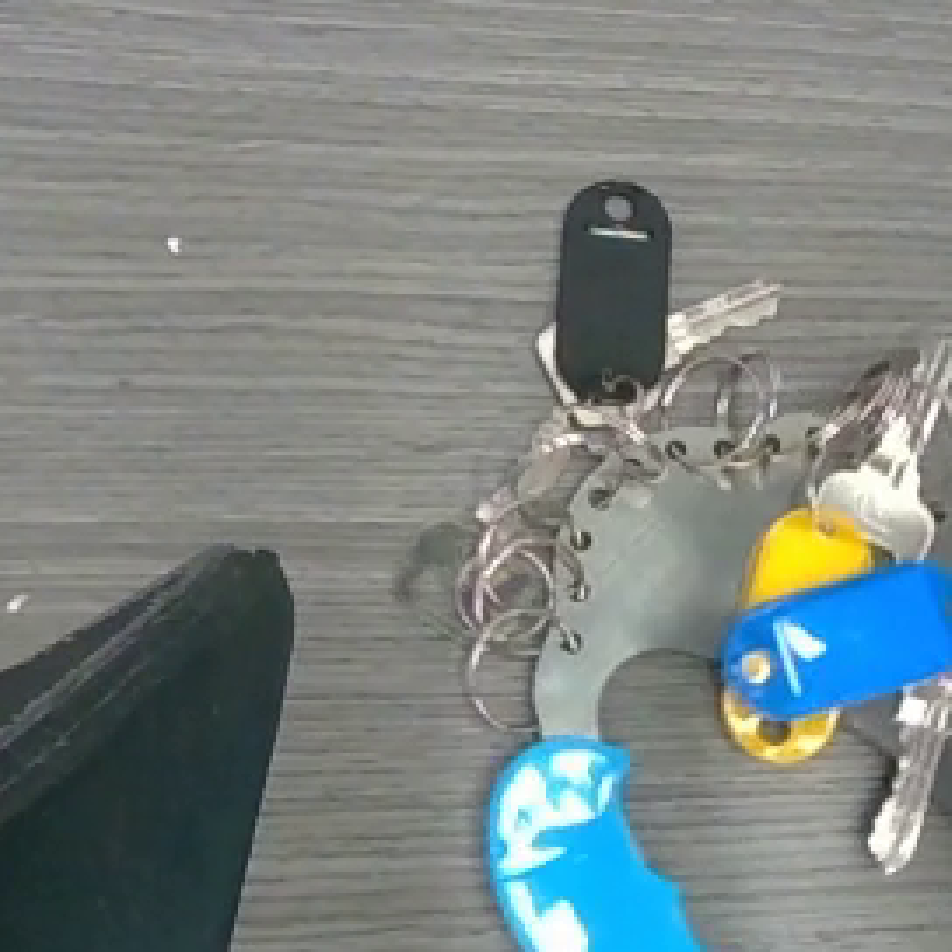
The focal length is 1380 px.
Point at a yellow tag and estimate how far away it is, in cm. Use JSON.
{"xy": [810, 551], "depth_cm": 25.9}
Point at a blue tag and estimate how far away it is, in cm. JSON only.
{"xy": [841, 645], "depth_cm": 25.0}
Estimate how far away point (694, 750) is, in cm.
25.4
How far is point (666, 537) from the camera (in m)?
0.264
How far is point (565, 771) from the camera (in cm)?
24.3
